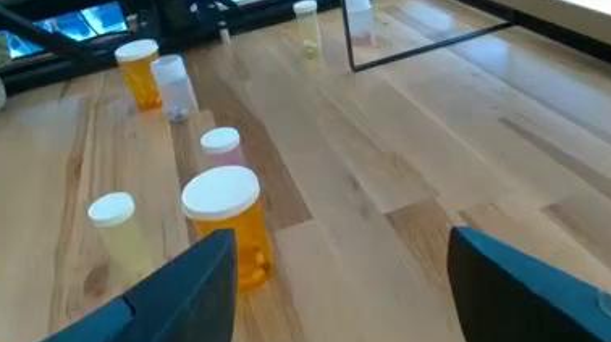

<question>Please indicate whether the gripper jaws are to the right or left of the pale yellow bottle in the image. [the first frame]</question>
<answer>right</answer>
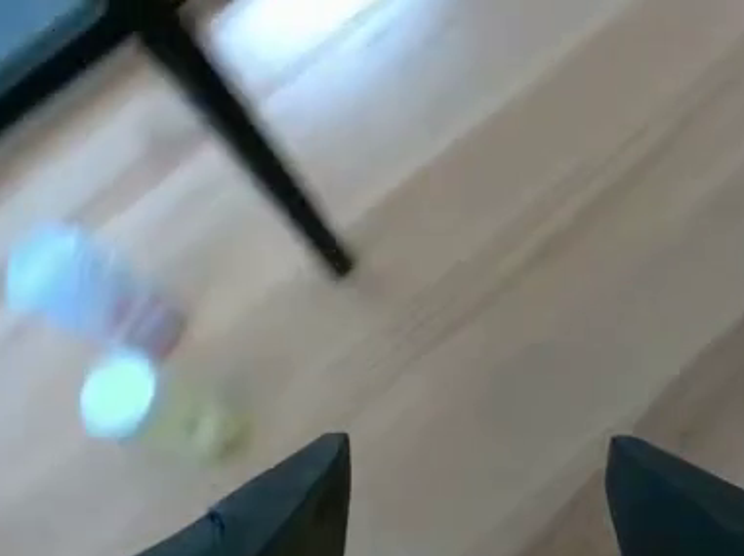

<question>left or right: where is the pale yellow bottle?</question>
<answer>left</answer>
